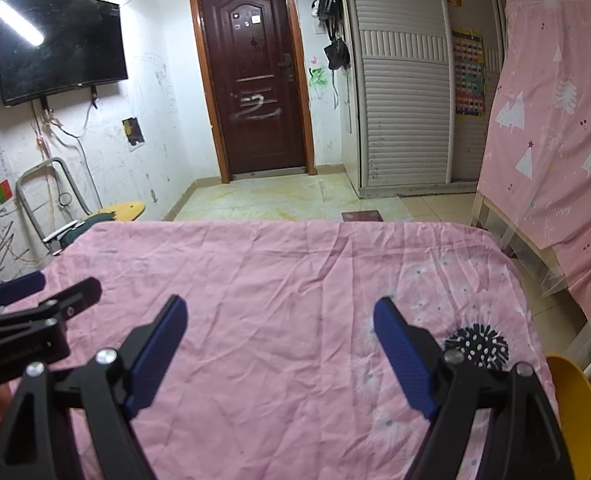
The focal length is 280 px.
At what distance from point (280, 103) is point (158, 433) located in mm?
2554

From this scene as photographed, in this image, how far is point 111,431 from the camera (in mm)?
42

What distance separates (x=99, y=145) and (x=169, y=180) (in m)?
0.896

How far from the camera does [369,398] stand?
0.474 feet

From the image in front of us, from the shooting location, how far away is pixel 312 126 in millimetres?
2355

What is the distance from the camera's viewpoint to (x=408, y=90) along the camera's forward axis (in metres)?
1.606

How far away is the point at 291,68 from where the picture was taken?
211.7 centimetres

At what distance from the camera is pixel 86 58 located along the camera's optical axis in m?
0.863

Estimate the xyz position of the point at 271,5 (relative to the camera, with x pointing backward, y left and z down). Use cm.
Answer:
(-177.5, 18.0, -205.4)

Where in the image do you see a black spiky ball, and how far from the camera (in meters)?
[478, 345], 0.159 meters

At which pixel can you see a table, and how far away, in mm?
[275, 307], 219 mm

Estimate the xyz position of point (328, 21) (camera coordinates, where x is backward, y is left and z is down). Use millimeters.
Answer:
(-1561, -271, -1598)

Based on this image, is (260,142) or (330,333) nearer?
(330,333)

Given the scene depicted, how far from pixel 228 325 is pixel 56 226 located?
1185 millimetres

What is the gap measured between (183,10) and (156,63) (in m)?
0.611

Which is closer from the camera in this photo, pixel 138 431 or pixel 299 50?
pixel 138 431

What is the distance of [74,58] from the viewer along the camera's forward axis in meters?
0.785

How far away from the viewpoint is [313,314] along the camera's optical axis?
209 mm

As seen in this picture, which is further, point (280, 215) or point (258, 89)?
point (258, 89)
